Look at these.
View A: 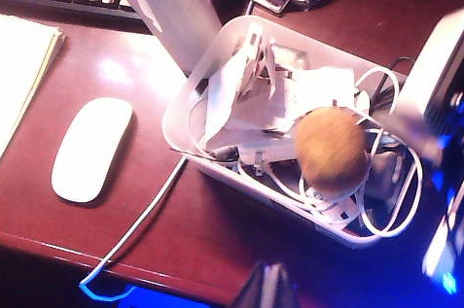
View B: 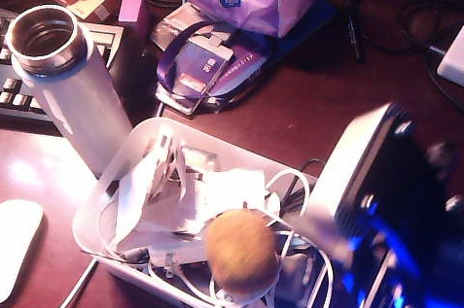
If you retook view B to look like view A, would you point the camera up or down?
down
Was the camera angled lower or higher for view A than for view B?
lower
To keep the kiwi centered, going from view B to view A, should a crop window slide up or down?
up
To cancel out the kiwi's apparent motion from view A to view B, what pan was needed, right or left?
left
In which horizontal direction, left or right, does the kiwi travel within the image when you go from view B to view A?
right
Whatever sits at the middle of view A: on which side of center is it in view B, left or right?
left
